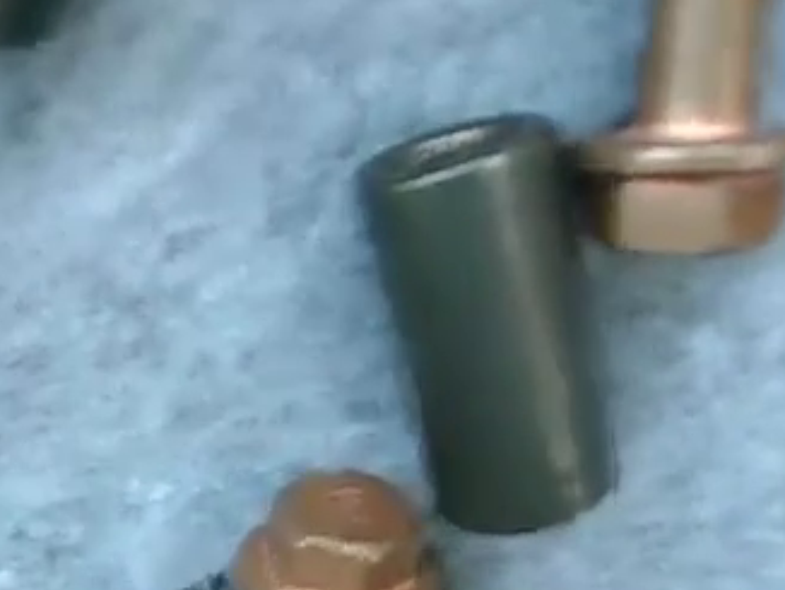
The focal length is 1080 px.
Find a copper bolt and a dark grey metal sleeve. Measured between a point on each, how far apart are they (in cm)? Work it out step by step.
Copper bolt: pixel (694, 174), depth ≈ 8.5 cm
Dark grey metal sleeve: pixel (468, 205), depth ≈ 8.5 cm
Difference in the image plane ≈ 1.8 cm
Depth difference = 8.5 - 8.5 = 0.0 cm
Straight-line distance = √(difference in the image plane² + depth difference²) = √(1.8² + 0.0²) = 1.8 cm
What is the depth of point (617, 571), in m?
0.116
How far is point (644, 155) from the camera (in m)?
0.084
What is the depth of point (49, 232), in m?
0.102
